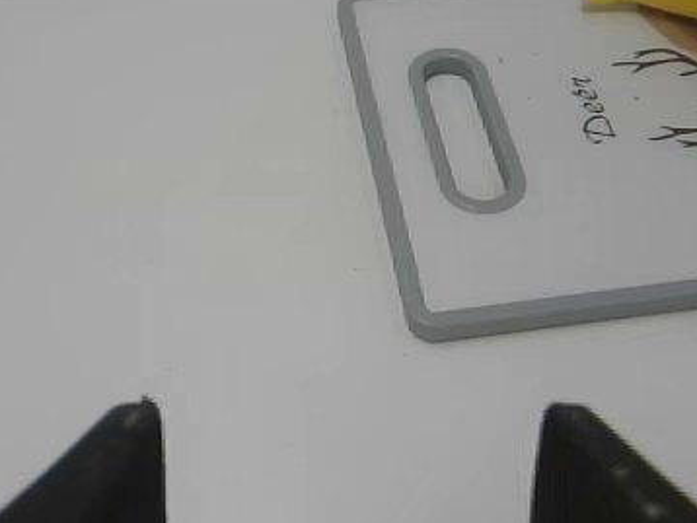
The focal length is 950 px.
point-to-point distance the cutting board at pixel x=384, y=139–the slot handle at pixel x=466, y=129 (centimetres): 4.1
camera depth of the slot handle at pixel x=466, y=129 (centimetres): 46.7
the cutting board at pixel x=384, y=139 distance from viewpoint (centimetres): 46.1
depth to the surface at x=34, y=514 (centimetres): 9.0
